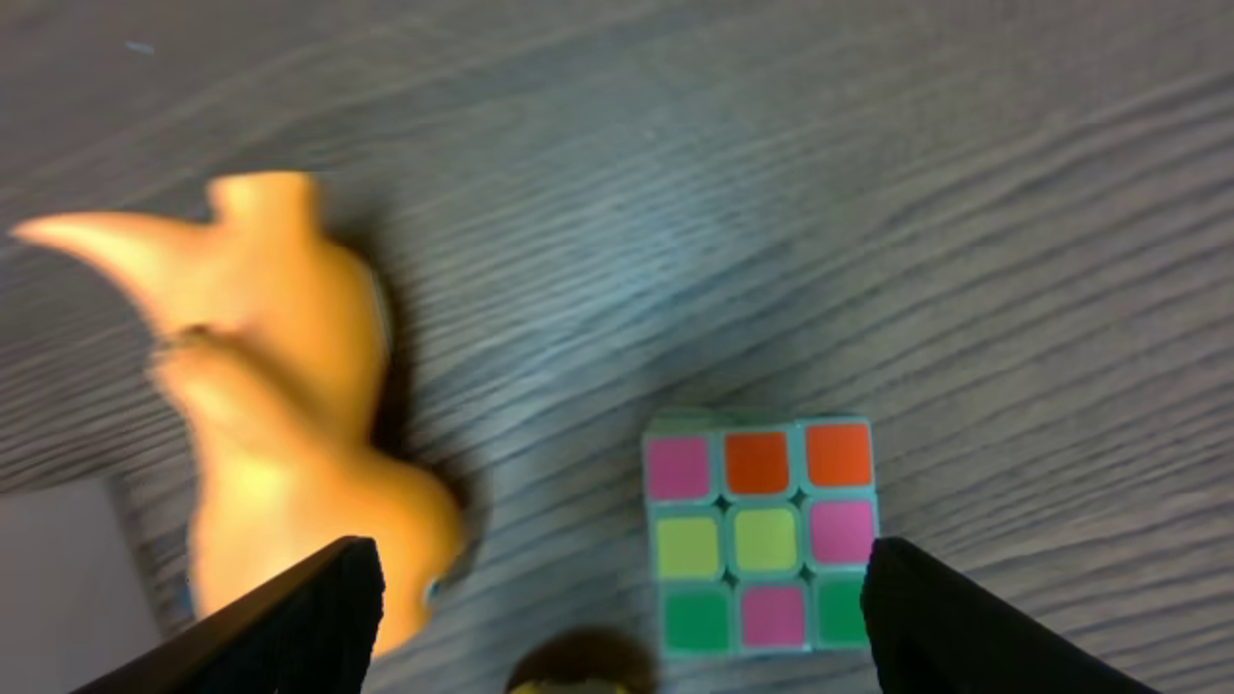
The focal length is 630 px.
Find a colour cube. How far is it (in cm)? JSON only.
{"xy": [756, 482], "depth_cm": 15.2}
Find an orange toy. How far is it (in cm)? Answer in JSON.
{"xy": [255, 297], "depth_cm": 16.0}
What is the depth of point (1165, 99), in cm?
19.8
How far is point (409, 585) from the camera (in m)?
0.171
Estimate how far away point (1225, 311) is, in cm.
19.6
